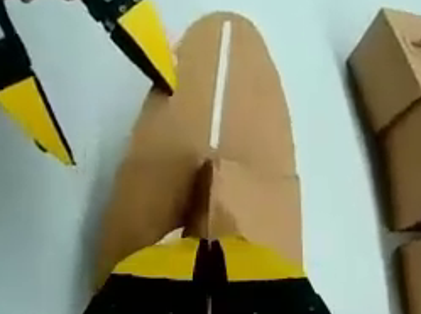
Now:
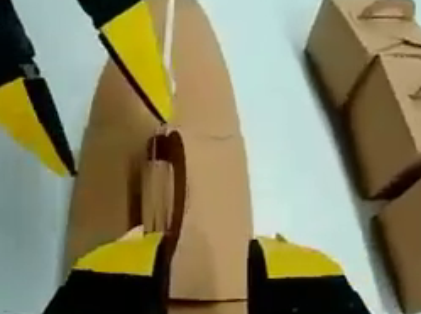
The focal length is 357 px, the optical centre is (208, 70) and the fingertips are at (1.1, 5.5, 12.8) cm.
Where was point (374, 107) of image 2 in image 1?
[416, 141]
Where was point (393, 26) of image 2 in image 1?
out of view
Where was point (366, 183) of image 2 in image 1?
[395, 214]
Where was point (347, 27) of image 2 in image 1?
[401, 54]
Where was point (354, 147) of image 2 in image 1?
[387, 176]
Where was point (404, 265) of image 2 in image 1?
out of view
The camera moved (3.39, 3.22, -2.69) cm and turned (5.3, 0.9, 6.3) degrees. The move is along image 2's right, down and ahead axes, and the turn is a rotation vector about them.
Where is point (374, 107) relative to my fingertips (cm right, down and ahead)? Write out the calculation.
Same point in image 1: (416, 141)
Lens distortion: too large to triangulate
Depth ≈ 27.4 cm
Right of the camera ≈ 13.8 cm
Down from the camera ≈ 3.0 cm
From the fingertips = (right, down, depth) - fingertips = (13.8, 3.0, 27.4) - (1.1, 5.5, 12.8) = (12.7, -2.5, 14.6) cm
Would the fingertips close on that exact spot? no
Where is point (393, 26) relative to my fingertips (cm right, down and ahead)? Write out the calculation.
Same point in image 1: out of view, so can't triangulate
Depth ≈ 30.5 cm
Right of the camera ≈ 17.5 cm
Down from the camera ≈ -4.3 cm
From the fingertips = (right, down, depth) - fingertips = (17.5, -4.3, 30.5) - (1.1, 5.5, 12.8) = (16.4, -9.8, 17.7) cm
Would the fingertips close on that exact spot? no
